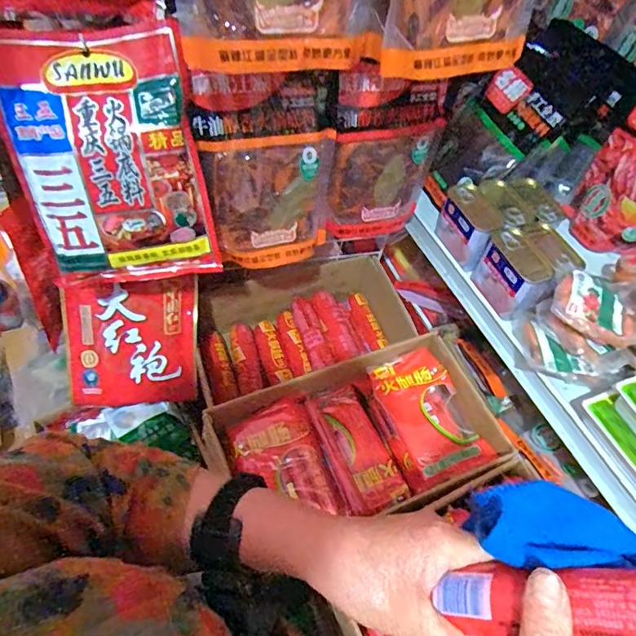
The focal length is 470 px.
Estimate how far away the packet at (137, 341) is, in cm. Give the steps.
Endpoints: (65, 341), (196, 341)
Real size ≈ 18.6 cm
Size in the image = 196 − 65 = 131 px
Depth = focal length × real size ÷ size in the image = 470 × 18.6 ÷ 131 = 66.7 cm
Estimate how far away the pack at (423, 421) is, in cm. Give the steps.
Endpoints: (394, 359), (458, 476)
Real size ≈ 18.4 cm
Size in the image = √((458 − 394)² + (476 − 359)²) = 133 px
Depth = focal length × real size ÷ size in the image = 470 × 18.4 ÷ 133 = 65.0 cm
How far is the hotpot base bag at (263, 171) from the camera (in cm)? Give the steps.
Endpoints: (263, 74), (263, 269)
Real size ≈ 23.3 cm
Size in the image = 269 − 74 = 195 px
Depth = focal length × real size ÷ size in the image = 470 × 23.3 ÷ 195 = 56.2 cm
